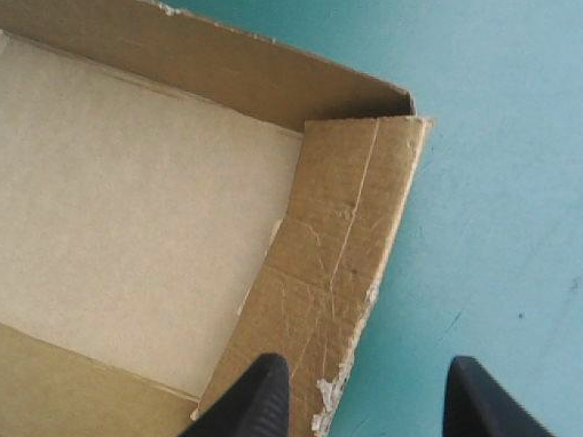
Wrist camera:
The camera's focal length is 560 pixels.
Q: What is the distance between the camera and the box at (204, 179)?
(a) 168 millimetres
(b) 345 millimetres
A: b
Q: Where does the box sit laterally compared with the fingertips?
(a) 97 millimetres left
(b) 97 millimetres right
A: a
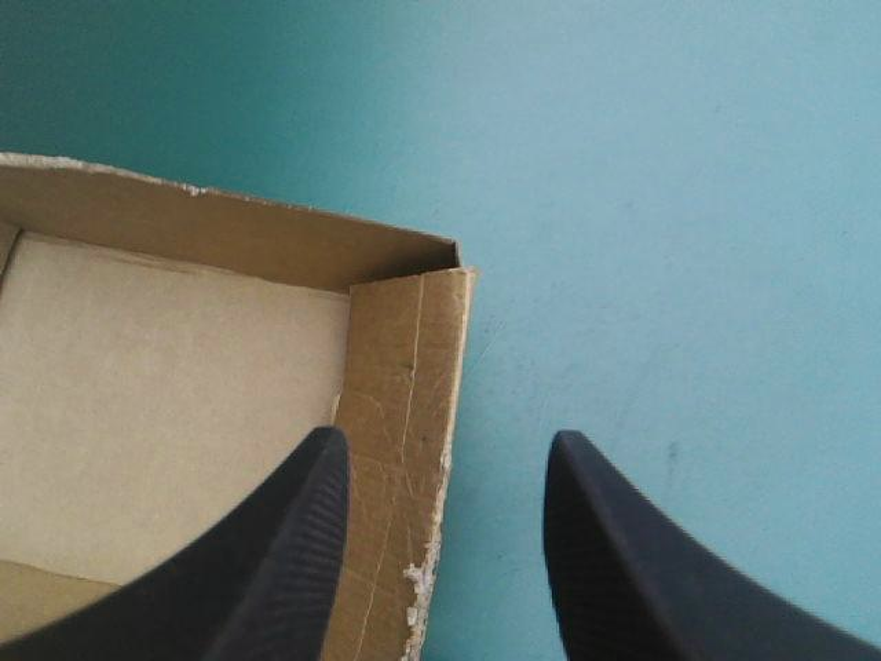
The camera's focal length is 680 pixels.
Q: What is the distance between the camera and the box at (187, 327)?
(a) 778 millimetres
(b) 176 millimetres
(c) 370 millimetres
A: c
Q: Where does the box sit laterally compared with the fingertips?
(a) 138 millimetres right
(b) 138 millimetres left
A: b
